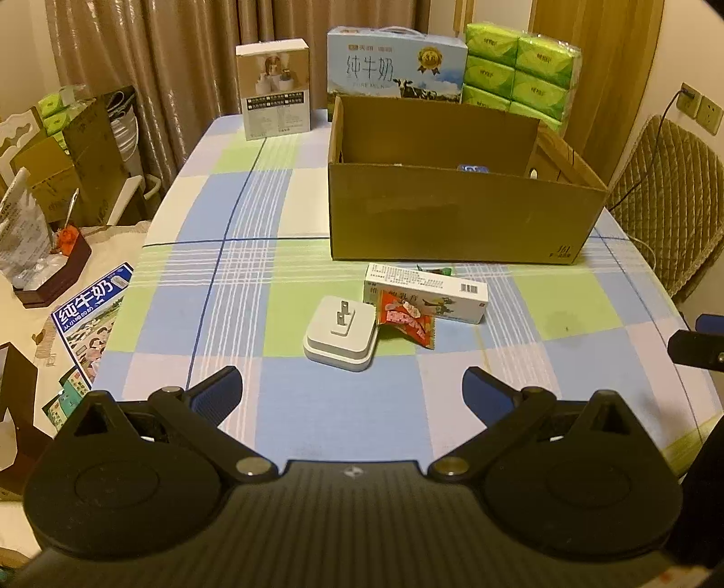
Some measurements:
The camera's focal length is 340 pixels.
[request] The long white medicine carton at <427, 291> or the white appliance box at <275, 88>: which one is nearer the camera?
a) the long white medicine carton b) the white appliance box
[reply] a)
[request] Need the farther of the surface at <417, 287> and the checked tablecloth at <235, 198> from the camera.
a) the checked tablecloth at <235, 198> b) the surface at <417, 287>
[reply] a)
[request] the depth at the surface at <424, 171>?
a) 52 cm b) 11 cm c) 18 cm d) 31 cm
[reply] d)
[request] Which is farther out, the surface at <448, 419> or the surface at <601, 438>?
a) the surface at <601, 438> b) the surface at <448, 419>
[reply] b)
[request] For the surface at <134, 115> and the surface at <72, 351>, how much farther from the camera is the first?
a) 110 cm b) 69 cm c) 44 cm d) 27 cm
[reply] b)
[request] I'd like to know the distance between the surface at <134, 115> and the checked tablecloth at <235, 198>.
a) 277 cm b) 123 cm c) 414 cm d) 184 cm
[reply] b)
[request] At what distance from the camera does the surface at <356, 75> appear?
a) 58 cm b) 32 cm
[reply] a)
